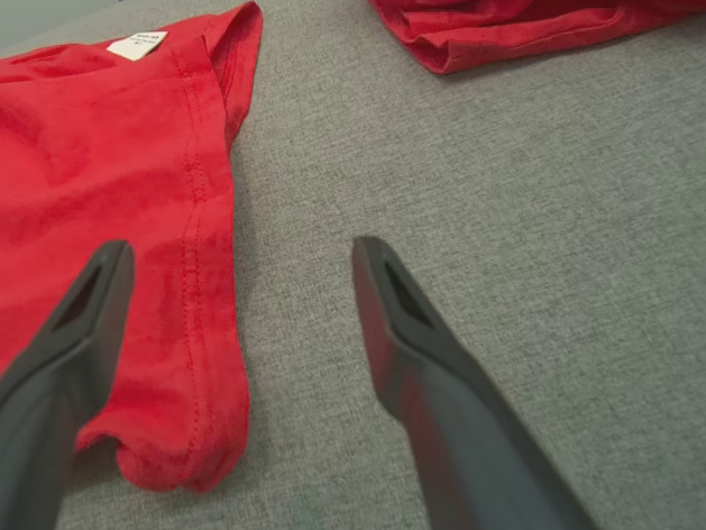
In terms of distance from the camera, does the spot at pixel (547, 258) exceed the spot at pixel (155, 478)? True or false? -> True.
The spot at pixel (312, 191) or the spot at pixel (166, 384), farther from camera? Answer in a sentence. -> The spot at pixel (312, 191) sits farther back.
Report the depth value at the spot at pixel (176, 288). (in cm) Tell me briefly. -> Roughly 17.1 cm from the viewpoint.
How far would I have to move to get from the spot at pixel (155, 478) to the spot at pixel (166, 384) in a straight line? (in cm) Answer in a sentence. -> It's about 2.4 cm.
How far away does the spot at pixel (308, 335) sit from the point where this was shot? (in cm) Tell me briefly. -> 17.8 cm.
What distance separates the spot at pixel (312, 191) from the spot at pixel (650, 64)? (in cm) Tell me briefly. -> Estimated: 13.5 cm.
Report the depth value at the spot at pixel (650, 64). (in cm) Tell me briefly. -> Maybe 22.8 cm.
